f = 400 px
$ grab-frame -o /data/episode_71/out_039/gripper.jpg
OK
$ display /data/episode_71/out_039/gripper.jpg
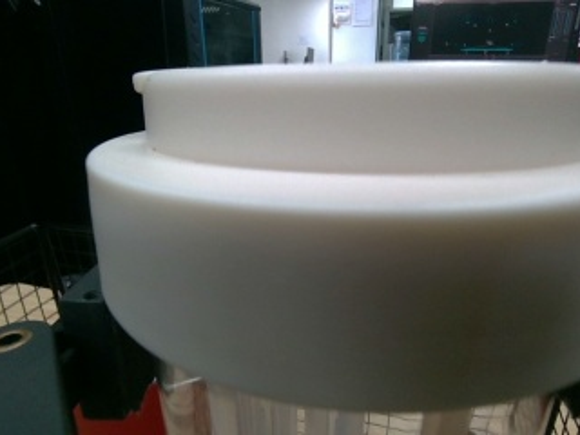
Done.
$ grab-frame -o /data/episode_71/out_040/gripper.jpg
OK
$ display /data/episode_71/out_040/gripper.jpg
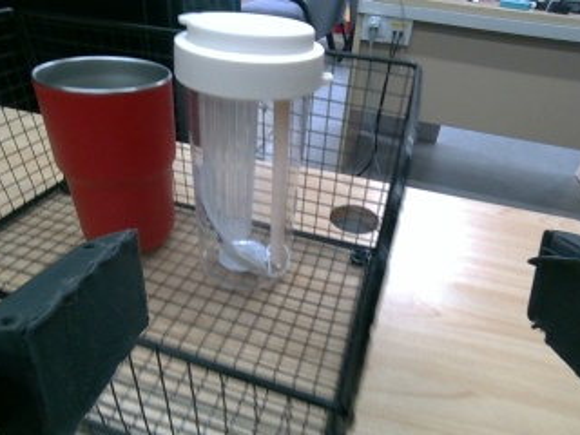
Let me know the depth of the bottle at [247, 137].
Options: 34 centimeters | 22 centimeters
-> 22 centimeters
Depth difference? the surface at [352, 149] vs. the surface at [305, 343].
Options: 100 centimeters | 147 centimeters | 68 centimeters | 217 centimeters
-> 147 centimeters
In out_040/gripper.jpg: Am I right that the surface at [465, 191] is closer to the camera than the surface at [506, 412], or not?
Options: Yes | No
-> No
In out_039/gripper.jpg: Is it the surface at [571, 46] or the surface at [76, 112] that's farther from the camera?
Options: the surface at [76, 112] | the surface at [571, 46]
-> the surface at [571, 46]
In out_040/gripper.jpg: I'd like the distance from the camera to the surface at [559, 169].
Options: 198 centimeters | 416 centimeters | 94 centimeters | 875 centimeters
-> 198 centimeters
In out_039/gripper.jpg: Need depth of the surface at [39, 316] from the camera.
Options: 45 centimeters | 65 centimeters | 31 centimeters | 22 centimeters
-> 45 centimeters
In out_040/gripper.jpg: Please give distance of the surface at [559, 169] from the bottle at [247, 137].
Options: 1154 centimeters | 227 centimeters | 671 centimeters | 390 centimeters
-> 227 centimeters
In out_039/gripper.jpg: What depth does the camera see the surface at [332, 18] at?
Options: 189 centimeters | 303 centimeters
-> 303 centimeters
